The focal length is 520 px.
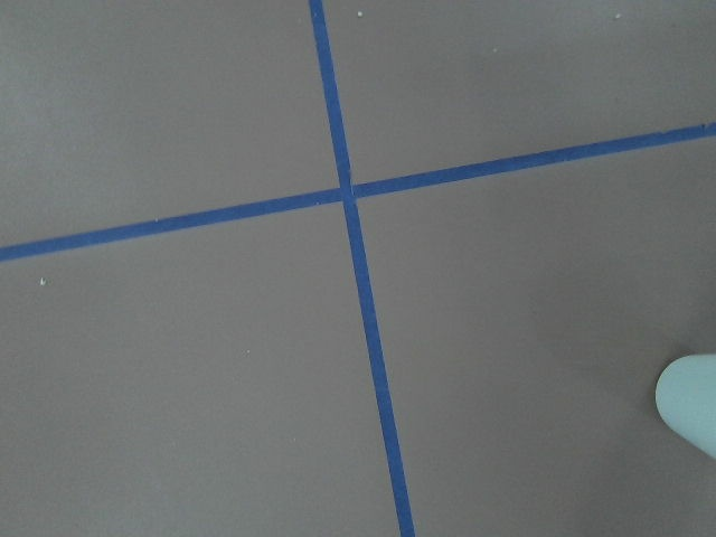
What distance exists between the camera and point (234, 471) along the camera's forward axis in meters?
0.363

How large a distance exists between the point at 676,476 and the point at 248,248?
34.3 cm

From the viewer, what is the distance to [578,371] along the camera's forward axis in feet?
1.211

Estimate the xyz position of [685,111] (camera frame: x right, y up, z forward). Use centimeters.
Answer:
(23.9, 11.7, 37.9)

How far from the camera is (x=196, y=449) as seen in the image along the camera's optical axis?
36.4cm

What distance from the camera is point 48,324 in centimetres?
36.7

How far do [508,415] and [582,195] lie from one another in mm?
166

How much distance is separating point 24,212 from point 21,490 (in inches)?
7.71

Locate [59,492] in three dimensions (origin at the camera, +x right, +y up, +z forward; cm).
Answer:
(-20.8, -15.4, 36.1)

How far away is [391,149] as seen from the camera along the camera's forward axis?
1.231ft

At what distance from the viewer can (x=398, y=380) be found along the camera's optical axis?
0.368 metres

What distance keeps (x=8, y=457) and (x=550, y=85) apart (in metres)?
0.468

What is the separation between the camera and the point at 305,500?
14.28 inches

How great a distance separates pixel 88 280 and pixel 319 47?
0.769 ft

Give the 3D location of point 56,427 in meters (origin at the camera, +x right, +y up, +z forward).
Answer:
(-0.211, -0.110, 0.363)

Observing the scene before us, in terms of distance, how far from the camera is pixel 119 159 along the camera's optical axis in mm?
373

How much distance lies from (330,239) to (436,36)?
0.550 ft

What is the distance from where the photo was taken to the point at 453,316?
1.214ft
